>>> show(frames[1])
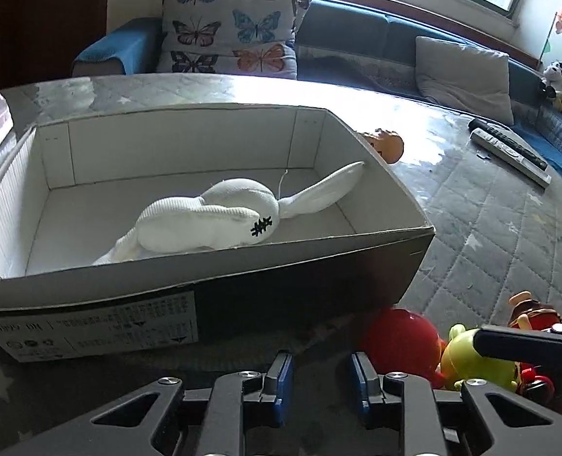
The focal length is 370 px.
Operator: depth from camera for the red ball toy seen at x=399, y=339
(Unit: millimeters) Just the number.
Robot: 183
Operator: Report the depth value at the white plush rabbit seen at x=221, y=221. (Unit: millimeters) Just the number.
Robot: 220
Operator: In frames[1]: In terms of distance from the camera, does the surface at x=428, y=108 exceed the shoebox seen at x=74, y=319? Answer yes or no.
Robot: Yes.
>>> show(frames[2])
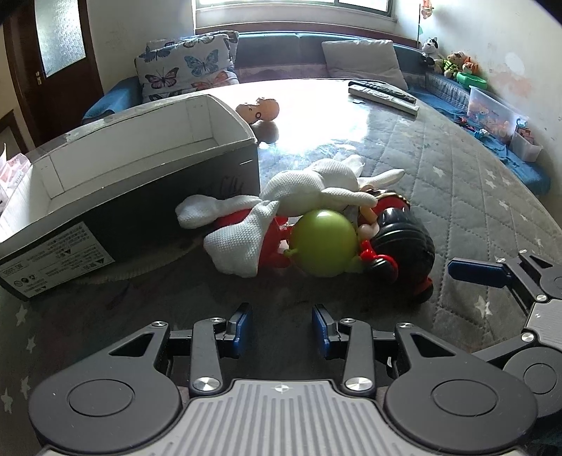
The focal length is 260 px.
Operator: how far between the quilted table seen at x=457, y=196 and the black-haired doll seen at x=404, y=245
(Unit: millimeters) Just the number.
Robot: 191
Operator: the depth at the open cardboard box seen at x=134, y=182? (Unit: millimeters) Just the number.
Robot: 159
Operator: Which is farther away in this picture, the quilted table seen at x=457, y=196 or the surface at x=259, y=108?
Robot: surface at x=259, y=108
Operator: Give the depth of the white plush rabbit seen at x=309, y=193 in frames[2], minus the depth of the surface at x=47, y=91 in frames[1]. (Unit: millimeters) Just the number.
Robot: -303
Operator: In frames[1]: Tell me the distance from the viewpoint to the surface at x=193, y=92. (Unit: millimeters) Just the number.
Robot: 499
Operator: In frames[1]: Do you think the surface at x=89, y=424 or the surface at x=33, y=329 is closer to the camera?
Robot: surface at x=89, y=424
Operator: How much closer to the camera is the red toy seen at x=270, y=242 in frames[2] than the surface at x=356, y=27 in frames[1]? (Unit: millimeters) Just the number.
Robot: 1487
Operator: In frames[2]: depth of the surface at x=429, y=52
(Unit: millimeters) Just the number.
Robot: 1528
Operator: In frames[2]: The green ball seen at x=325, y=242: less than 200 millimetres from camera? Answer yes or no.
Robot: Yes.
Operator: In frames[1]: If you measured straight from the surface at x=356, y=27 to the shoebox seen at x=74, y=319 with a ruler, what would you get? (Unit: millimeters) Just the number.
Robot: 1924
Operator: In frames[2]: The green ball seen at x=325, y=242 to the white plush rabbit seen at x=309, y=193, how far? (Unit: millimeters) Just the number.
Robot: 37
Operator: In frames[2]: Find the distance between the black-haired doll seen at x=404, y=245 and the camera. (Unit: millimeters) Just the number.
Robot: 157
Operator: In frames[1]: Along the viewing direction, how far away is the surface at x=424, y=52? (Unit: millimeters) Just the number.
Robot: 1694
